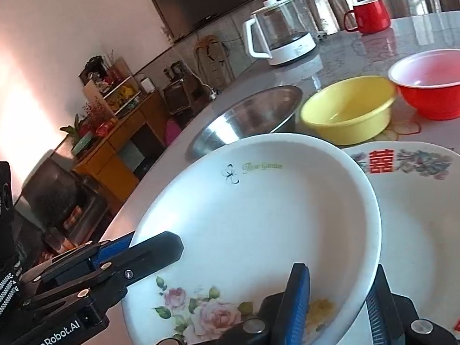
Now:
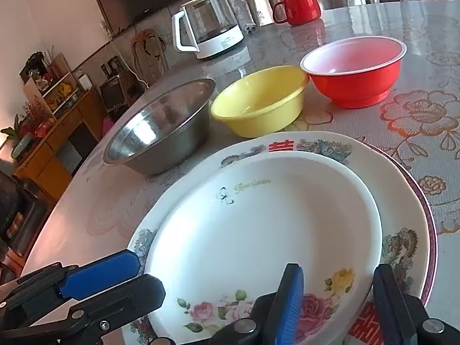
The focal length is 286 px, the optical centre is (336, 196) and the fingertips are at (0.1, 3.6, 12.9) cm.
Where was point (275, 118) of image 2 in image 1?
[368, 127]
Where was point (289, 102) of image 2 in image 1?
[382, 112]
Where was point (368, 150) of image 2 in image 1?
out of view
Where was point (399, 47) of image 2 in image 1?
out of view
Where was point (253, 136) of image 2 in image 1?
[347, 143]
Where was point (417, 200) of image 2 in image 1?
out of view
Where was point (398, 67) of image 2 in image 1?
out of view
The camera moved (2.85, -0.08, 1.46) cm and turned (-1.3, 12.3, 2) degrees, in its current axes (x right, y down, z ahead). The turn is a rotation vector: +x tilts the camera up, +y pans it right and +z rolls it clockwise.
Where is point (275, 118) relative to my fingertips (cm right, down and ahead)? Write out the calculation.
Same point in image 1: (368, 127)
Lens distortion: too large to triangulate
Depth by eye ≈ 27.1 cm
Right of the camera ≈ -6.0 cm
Down from the camera ≈ -7.7 cm
Offset = (right, down, depth) - fingertips = (-6.0, -7.7, 27.1) - (0.1, 3.6, 12.9) = (-6.1, -11.3, 14.2) cm
Would the fingertips close on that exact spot? no
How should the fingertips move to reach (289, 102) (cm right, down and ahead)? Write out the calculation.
Same point in image 1: (382, 112)
Lens distortion: too large to triangulate
Depth by eye ≈ 26.7 cm
Right of the camera ≈ -4.6 cm
Down from the camera ≈ -9.2 cm
Offset = (right, down, depth) - fingertips = (-4.6, -9.2, 26.7) - (0.1, 3.6, 12.9) = (-4.7, -12.8, 13.8) cm
Would the fingertips close on that exact spot? no
